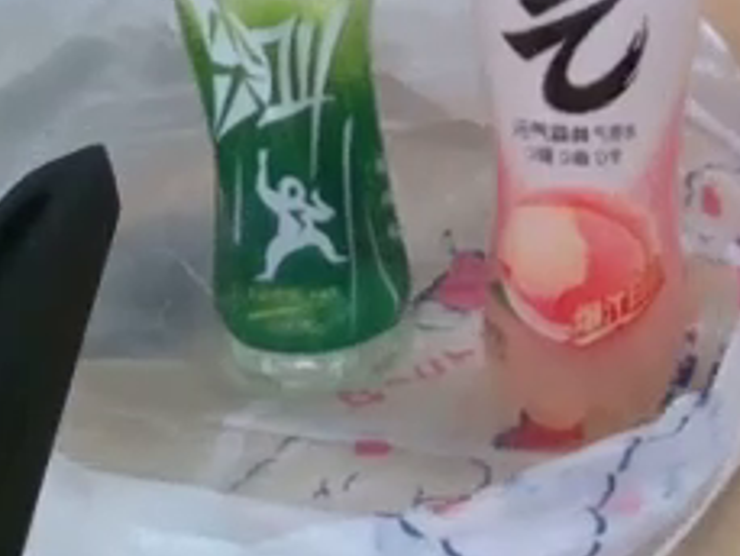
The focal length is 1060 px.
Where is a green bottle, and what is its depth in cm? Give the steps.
Location: (279, 121)
Opposite edges: (179, 19), (372, 3)
Size in pixels = √((372 − 179)² + (19 − 3)²) = 194 px
Physical size ≈ 6.0 cm
Depth = focal length × physical size ÷ size in pixels = 1060 × 6.0 ÷ 194 = 32.8 cm
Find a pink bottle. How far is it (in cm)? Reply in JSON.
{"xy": [580, 121], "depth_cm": 29.4}
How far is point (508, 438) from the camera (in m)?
0.35
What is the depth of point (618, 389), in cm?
33.3
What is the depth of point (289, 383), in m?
0.37
